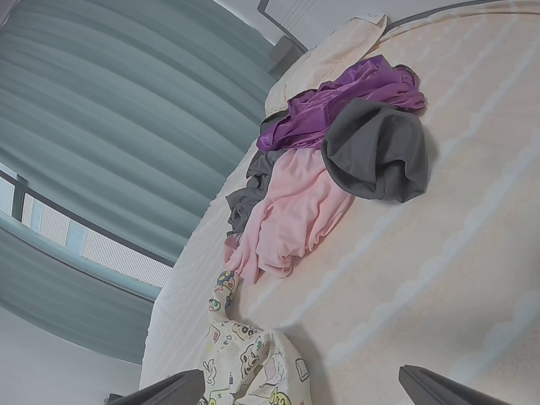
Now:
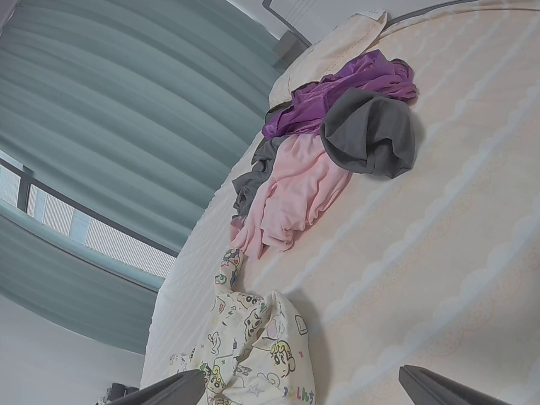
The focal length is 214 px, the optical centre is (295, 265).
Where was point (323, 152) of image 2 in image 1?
[323, 170]
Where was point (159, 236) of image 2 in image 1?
[155, 246]
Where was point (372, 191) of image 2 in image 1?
[380, 216]
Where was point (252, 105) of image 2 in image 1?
[247, 112]
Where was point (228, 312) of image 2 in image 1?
[223, 342]
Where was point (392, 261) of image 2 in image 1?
[405, 304]
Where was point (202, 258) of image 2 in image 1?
[197, 274]
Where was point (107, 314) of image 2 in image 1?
[104, 324]
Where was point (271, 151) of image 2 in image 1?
[266, 166]
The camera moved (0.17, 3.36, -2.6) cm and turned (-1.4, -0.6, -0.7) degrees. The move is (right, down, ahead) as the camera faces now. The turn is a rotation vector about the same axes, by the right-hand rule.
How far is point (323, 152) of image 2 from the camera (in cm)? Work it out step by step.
In image 1: (323, 170)
Lens distortion: too large to triangulate
Estimated depth ≈ 30.0 cm
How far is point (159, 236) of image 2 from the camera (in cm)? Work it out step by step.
In image 1: (155, 246)
Lens distortion: too large to triangulate
Estimated depth ≈ 156.0 cm
